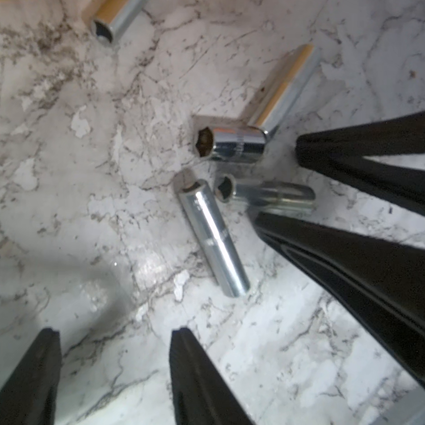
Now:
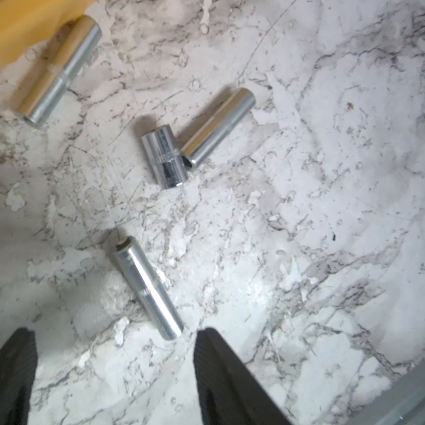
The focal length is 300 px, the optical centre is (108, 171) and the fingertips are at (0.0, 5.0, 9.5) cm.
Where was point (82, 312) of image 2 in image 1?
[143, 260]
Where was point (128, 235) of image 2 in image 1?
[196, 178]
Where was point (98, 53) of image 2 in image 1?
out of view
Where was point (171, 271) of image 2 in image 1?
[234, 226]
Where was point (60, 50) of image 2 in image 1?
out of view
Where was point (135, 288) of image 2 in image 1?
[200, 237]
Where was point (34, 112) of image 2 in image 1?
[117, 19]
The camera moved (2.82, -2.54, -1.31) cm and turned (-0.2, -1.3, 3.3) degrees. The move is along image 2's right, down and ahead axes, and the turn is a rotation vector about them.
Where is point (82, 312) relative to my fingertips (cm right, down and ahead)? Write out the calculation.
Match in image 1: (143, 260)
Lens distortion: small
Without the rotation = (143, 260) rotated by (0.2, 1.3, -3.3) degrees = (155, 257)
Shift in x = 155 - 82 = 73 px
Pixels from centre = 155 - 108 = 47 px
Depth = (focal length * move right - pixels from centre * move ahead) / shift = (300 * 2.82 - 47 * (-1.31)) / 73 = (846 - (-61.57)) / 73 = 907.57 / 73 = 12.4 cm
Right of the camera ≈ -1.1 cm
Down from the camera ≈ 5.4 cm
Offset = (right, down, depth) - fingertips = (-1.1, 5.4, 12.4) - (0.0, 5.0, 9.5) = (-1.1, 0.4, 2.9) cm
If I closed now, would that point be between the fingertips? no
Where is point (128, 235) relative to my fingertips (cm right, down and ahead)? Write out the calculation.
Match in image 1: (196, 178)
Lens distortion: small
Without the rotation = (196, 178) rotated by (0.2, 1.3, -3.3) degrees = (204, 172)
Shift in x = 204 - 128 = 76 px
Pixels from centre = 204 - 108 = 96 px
Depth = (focal length * move right - pixels from centre * move ahead) / shift = (300 * 2.82 - 96 * (-1.31)) / 76 = (846 - (-125.76)) / 76 = 971.76 / 76 = 12.8 cm
Right of the camera ≈ 0.8 cm
Down from the camera ≈ 2.5 cm
Offset = (right, down, depth) - fingertips = (0.8, 2.5, 12.8) - (0.0, 5.0, 9.5) = (0.8, -2.5, 3.3) cm
If I closed now, would that point be between the fingertips? no
